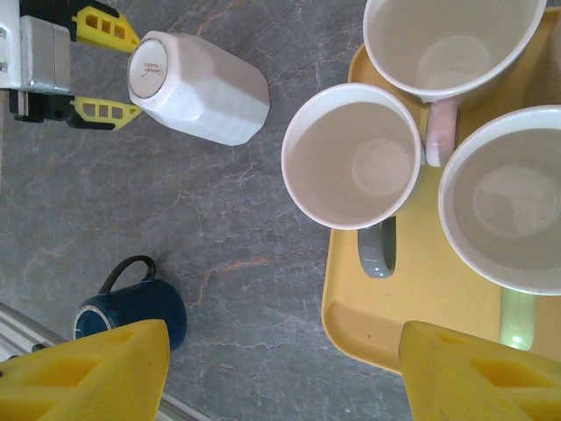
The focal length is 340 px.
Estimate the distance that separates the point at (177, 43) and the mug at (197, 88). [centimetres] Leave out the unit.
3.4
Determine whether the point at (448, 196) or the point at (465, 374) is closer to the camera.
point at (465, 374)
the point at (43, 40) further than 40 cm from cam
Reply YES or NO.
NO
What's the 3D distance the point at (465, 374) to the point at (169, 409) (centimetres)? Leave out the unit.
44.5
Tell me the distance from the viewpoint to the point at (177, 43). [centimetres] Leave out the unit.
24.9
